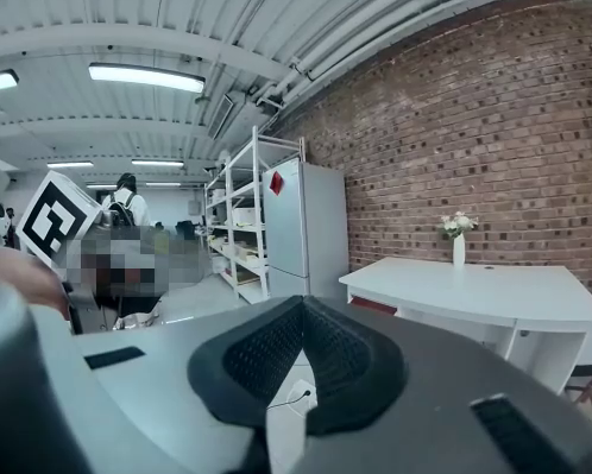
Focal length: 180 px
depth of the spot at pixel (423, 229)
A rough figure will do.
approximately 109 cm
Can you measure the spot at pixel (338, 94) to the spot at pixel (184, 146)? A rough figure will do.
approximately 393 cm
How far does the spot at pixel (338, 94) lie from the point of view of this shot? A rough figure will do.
approximately 146 cm
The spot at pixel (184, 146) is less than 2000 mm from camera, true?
nope
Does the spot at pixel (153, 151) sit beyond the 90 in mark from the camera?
yep
